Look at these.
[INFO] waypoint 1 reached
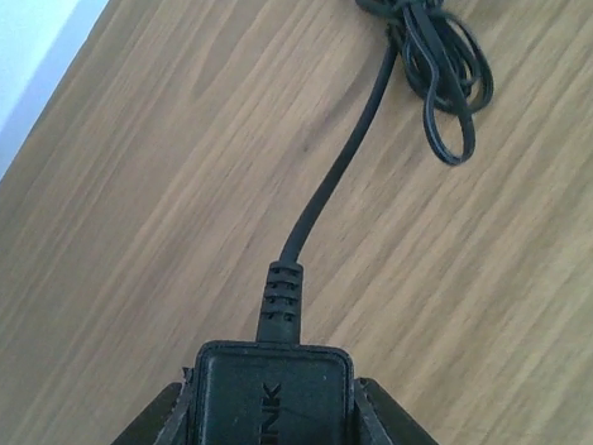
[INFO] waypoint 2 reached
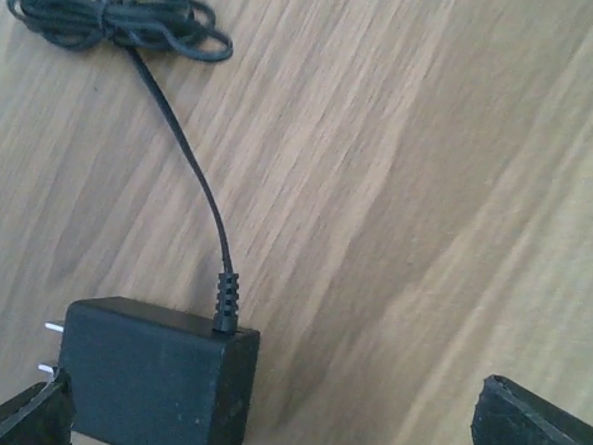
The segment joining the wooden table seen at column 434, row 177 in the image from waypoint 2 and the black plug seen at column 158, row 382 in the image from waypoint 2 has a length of 9 cm.
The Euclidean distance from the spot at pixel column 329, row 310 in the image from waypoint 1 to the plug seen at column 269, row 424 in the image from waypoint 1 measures 7 cm.
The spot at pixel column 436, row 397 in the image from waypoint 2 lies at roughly 13 cm from the camera.
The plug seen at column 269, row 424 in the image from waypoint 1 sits 8 cm from the camera.
